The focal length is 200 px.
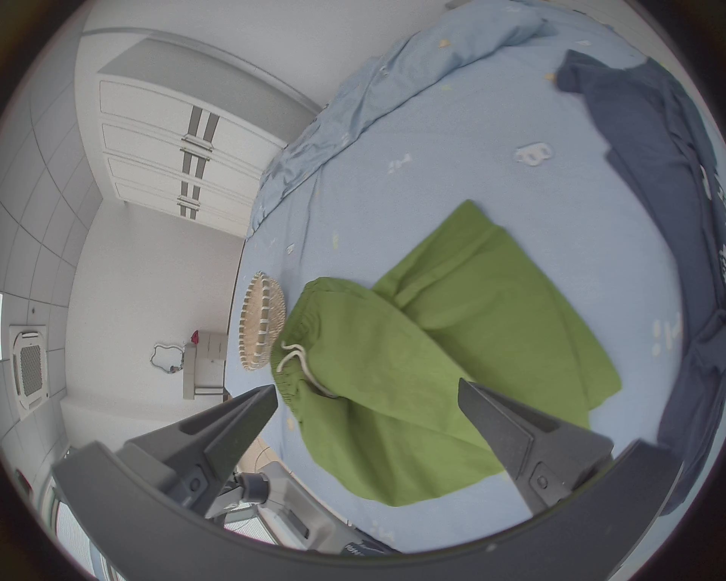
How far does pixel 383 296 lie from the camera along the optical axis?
0.27 m

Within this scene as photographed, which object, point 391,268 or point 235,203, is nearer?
point 391,268

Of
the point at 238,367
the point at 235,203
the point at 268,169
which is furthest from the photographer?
the point at 235,203

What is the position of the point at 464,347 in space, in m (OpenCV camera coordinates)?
(0.107, 0.058, 0.186)

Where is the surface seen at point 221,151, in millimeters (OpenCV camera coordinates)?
(-952, -942, 965)

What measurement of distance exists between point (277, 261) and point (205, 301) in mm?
2612

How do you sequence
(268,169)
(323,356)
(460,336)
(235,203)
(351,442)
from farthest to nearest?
1. (235,203)
2. (268,169)
3. (323,356)
4. (351,442)
5. (460,336)

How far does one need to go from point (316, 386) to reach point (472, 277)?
0.27m

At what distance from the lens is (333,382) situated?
0.26m

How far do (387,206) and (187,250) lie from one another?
9.224 ft

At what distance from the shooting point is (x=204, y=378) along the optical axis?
237.2 centimetres

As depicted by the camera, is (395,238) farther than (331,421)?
Yes

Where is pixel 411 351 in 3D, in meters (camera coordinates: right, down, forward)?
(0.056, 0.069, 0.214)

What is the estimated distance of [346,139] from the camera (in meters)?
0.47

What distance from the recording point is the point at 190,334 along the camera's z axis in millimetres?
2294

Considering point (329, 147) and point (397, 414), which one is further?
point (329, 147)

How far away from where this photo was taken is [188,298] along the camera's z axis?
2.16 metres

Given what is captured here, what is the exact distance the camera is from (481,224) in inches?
7.83

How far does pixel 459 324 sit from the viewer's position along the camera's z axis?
0.637 ft

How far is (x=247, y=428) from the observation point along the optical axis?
0.06 meters

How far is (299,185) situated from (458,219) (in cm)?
66.4

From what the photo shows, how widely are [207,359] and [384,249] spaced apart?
337.8cm

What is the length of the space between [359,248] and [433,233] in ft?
0.49
